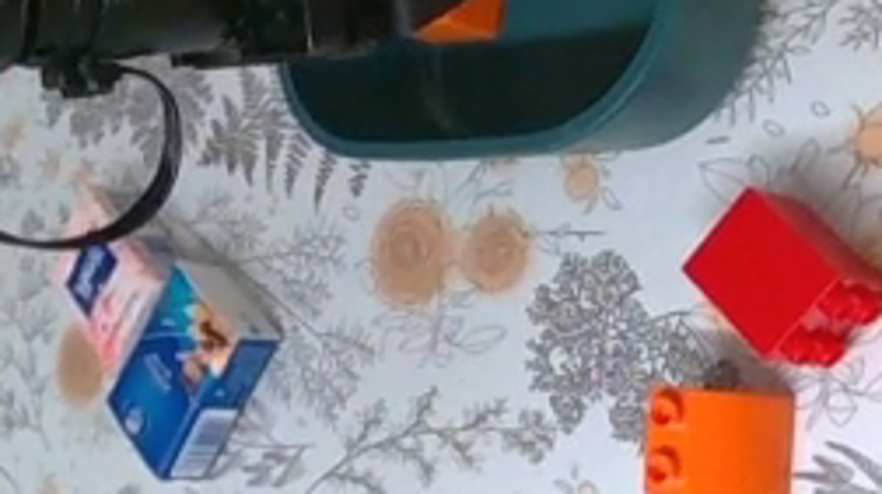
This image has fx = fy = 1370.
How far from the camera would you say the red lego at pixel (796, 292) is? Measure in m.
0.366 meters.
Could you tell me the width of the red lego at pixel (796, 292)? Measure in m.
0.048 meters.
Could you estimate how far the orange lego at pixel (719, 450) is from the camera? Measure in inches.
15.1 inches.
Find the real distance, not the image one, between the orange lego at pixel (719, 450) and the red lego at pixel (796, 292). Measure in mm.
52 millimeters.
